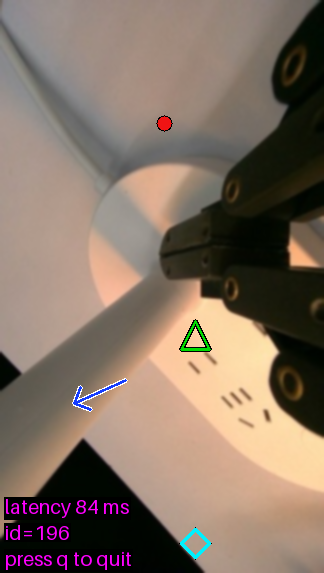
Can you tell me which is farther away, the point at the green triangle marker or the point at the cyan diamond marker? the point at the cyan diamond marker
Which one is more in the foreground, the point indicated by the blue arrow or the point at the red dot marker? the point indicated by the blue arrow
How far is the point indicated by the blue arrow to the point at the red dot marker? 0.125 m
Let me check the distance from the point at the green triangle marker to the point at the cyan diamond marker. 0.303 m
